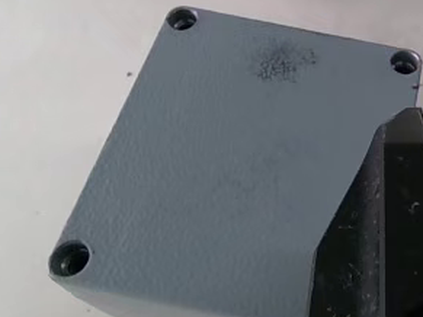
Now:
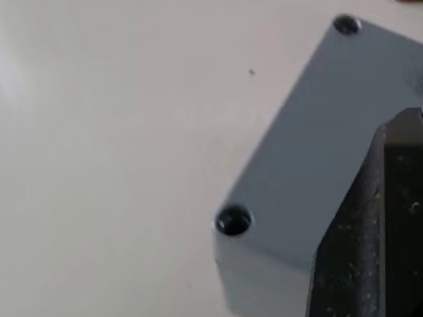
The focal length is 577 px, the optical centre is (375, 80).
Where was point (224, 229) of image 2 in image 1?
[63, 269]
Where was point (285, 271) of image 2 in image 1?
[133, 300]
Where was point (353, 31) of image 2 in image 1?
[189, 24]
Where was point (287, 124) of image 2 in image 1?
[120, 142]
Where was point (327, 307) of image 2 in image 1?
on the gripper
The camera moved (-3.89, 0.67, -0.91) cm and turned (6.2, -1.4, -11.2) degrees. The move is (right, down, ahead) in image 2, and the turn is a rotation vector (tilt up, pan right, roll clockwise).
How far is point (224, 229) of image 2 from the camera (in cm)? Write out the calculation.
Match in image 1: (63, 269)
Lens distortion: too large to triangulate
Depth by eye ~ 13.1 cm
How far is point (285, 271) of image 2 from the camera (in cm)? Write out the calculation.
Match in image 1: (133, 300)
Lens distortion: small
Without the rotation = (133, 300) rotated by (-6.2, 1.4, 11.2) degrees = (94, 319)
Shift in x = 94 - 285 = -191 px
Pixels from centre = 94 - 375 = -281 px
Depth = (focal length * move right - pixels from centre * move ahead) / shift = (577 * (-3.89) - (-281) * (-0.91)) / (-191) = (-2244.53 - 255.71) / (-191) = -2500.24 / (-191) = 13.1 cm
